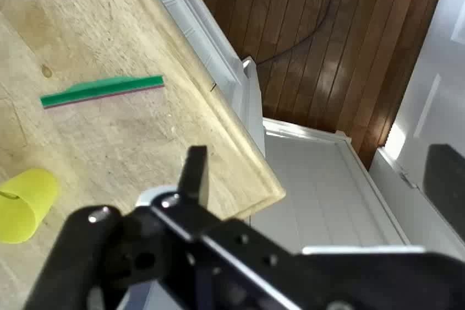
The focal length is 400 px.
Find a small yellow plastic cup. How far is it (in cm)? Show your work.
Location: (9, 218)
Endpoints: (5, 182), (34, 232)
Size in pixels = sqrt((34 - 5)^2 + (232 - 182)^2) = 58 px
Actual size: about 7.3 cm
Distance from the camera = focal length * actual size / size in pixels = 400 * 7.3 / 58 = 50.3 cm
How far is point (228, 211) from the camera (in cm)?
58.3
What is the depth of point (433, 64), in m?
1.31
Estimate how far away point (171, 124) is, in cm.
54.2
